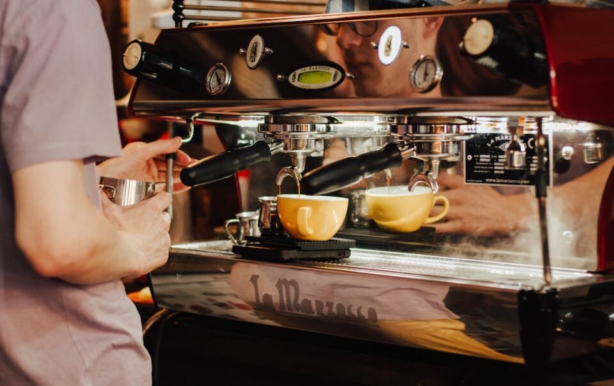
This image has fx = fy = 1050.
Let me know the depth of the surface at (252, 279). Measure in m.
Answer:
1.452 m
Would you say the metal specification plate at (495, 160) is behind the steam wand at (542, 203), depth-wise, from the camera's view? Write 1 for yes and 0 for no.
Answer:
1
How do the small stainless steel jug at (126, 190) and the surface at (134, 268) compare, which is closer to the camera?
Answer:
The surface at (134, 268)
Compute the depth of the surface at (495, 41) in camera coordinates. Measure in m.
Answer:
1.157 m
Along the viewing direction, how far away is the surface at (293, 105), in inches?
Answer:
53.5 in
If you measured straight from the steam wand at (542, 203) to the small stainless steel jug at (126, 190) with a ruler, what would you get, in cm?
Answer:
56.0 cm
